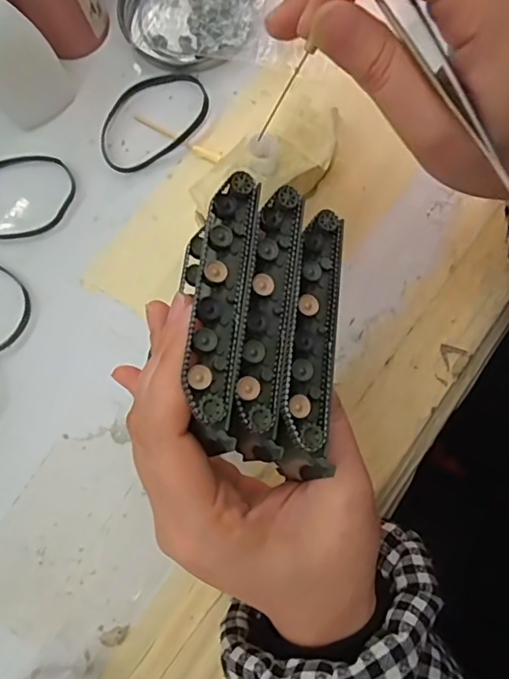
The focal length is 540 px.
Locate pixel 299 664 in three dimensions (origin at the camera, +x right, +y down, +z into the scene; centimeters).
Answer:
(1.7, 11.9, 19.2)

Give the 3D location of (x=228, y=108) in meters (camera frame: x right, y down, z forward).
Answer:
(-0.013, -0.133, 0.324)

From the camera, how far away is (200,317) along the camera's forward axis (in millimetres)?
184

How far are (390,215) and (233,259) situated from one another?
0.134 m

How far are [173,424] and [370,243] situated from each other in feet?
0.554

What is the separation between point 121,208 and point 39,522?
0.174m

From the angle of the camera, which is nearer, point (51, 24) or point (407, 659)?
point (407, 659)

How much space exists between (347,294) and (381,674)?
0.590ft

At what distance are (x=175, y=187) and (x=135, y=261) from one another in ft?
0.157

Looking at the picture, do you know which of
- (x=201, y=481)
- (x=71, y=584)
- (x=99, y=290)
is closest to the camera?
(x=201, y=481)

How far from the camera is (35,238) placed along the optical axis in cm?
31.7

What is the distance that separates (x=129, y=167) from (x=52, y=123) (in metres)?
0.054

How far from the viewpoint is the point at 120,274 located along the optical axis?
308mm

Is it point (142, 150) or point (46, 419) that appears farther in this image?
point (142, 150)

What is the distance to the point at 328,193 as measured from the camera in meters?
0.306

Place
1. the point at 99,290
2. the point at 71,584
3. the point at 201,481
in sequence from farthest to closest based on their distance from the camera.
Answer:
the point at 99,290, the point at 71,584, the point at 201,481

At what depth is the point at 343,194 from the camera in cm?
30.3

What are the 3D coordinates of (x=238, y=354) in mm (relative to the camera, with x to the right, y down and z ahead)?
(-5, 5, 182)

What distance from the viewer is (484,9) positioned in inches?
6.61

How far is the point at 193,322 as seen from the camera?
0.183m

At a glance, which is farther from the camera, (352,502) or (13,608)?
(13,608)

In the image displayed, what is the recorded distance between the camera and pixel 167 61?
1.093ft

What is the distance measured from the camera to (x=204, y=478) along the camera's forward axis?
178 mm
